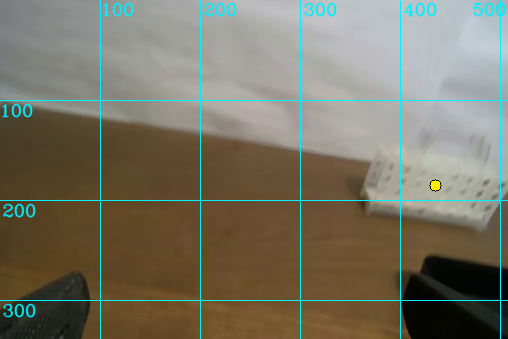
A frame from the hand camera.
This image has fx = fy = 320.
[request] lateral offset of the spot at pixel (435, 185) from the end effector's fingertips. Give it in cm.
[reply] Right by 24.6 cm
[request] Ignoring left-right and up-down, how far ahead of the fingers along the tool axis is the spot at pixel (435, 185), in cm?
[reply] 34.0 cm
